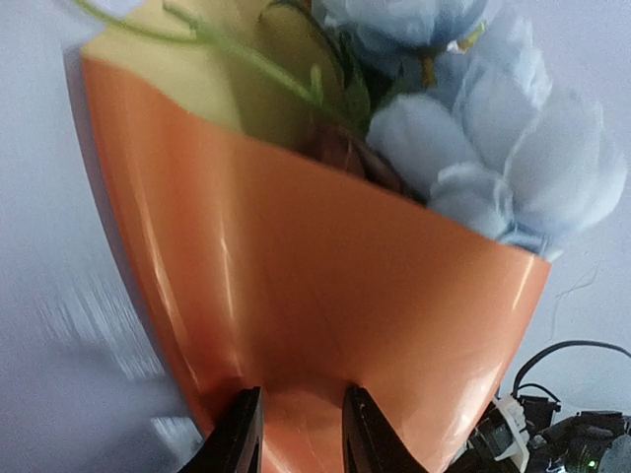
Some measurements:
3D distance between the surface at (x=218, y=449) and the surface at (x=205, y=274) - 1.7 inches.
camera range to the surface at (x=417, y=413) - 3.7 inches.
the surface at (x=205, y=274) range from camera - 3.2 inches.
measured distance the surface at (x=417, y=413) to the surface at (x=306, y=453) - 1.7 inches.
